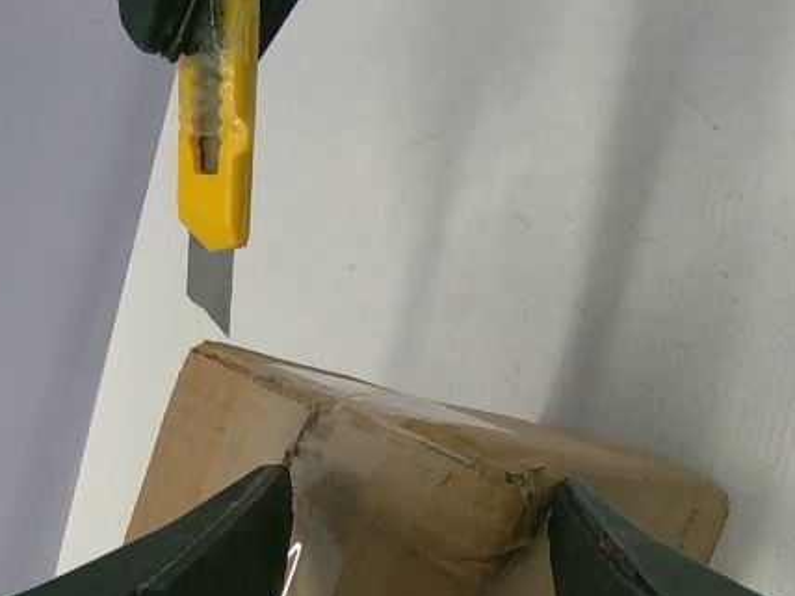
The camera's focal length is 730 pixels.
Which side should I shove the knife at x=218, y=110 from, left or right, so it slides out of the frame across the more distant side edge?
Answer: left
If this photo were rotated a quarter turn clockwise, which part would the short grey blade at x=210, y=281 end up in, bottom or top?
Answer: top
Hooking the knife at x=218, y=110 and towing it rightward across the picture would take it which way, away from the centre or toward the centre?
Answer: toward the centre
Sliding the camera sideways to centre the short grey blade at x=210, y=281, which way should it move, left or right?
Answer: left
